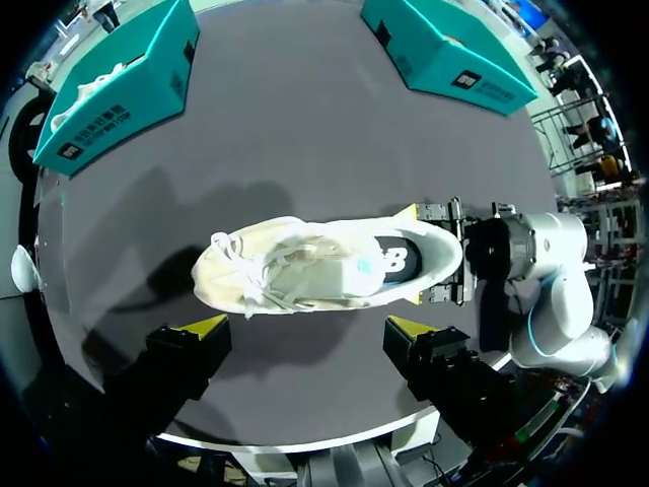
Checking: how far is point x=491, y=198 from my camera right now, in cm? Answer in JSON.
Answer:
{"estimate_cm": 31.0}
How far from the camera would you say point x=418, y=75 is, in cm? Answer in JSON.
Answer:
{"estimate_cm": 25.7}
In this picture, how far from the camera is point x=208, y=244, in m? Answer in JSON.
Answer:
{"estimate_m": 0.259}
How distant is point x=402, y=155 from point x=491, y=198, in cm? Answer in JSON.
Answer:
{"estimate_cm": 21.6}
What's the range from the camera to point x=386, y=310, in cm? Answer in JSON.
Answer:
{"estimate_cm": 28.3}
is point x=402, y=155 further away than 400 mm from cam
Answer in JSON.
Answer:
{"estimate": false}
